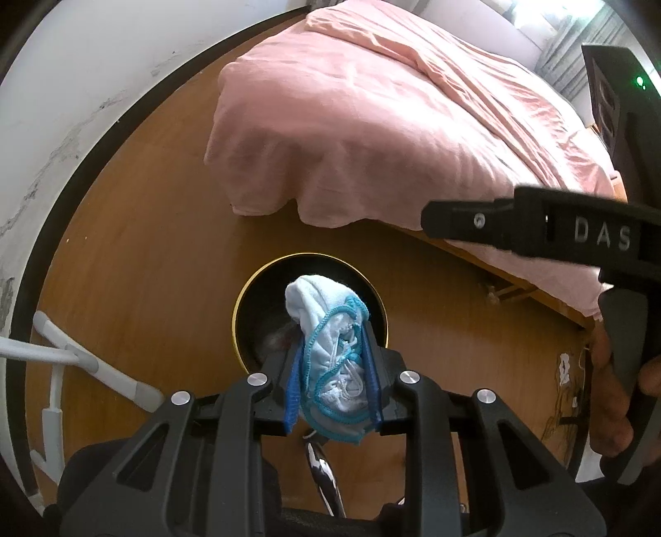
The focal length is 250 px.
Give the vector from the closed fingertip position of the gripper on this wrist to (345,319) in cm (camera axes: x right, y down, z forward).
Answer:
(0.7, -1.2, -1.9)

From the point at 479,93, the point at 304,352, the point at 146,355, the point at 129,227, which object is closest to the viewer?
the point at 304,352

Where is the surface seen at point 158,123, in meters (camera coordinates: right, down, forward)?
(-0.654, -0.550, 0.672)

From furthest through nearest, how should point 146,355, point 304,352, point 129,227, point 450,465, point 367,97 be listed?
1. point 129,227
2. point 146,355
3. point 367,97
4. point 304,352
5. point 450,465

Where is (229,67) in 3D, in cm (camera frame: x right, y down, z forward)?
(-16.1, -31.7, 28.1)

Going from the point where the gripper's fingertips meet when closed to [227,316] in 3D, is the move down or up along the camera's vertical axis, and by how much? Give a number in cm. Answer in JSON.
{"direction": "down", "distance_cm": 7.6}

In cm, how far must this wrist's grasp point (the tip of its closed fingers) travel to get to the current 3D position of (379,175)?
27.4

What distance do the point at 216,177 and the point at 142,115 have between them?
729 millimetres

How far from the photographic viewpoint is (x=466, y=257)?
0.61 m

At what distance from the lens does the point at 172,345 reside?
1.596 ft

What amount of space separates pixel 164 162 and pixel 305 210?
0.59 metres

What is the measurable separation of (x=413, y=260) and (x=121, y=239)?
867 mm

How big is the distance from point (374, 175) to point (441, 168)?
102 millimetres

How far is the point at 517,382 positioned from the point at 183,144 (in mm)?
1503

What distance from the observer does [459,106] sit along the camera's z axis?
0.48m

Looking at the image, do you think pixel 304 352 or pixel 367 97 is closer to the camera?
pixel 304 352

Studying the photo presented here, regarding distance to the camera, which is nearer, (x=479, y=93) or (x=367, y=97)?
(x=367, y=97)

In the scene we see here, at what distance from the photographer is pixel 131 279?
1.637 feet

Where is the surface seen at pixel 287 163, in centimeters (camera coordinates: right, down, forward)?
(-6.3, -14.8, 33.3)

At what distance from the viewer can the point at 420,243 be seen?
78.5cm

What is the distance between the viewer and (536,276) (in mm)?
554

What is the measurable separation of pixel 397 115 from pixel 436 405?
1.170 feet

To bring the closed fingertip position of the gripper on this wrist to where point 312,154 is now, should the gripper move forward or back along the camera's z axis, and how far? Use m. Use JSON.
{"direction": "forward", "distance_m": 0.176}

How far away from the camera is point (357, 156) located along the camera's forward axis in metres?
0.31

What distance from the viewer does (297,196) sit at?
40.4cm

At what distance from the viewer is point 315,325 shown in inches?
4.09
